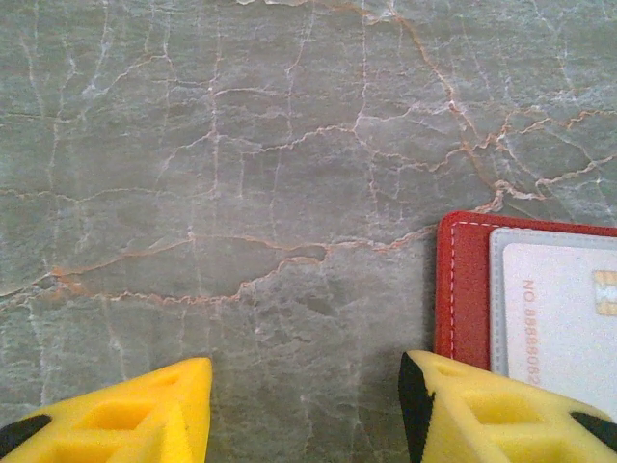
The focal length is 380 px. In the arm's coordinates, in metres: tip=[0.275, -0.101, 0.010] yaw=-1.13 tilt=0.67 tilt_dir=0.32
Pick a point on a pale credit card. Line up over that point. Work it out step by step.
Pale credit card: at (557, 323)
Spot straight below the gripper: (307, 370)
Gap right in the picture ~ 0.061 m
Gap up in the picture ~ 0.011 m
Picture right, in the arm's axes = (cos(yaw), sin(yaw)) = (cos(-1.13), sin(-1.13)) = (0.427, -0.904)
Picture up, in the arm's axes = (-sin(yaw), cos(yaw)) = (0.904, 0.427)
Move = gap right * picture right + gap up * picture up = 0.061 * (0.427, -0.904) + 0.011 * (0.904, 0.427) = (0.036, -0.050) m
Goal = tip + move = (0.275, -0.101) + (0.036, -0.050) = (0.311, -0.151) m
Length of the move = sqrt(0.036**2 + (-0.050)**2) = 0.062 m
Already lined up (within 0.02 m)? 0.062 >= 0.02, so no
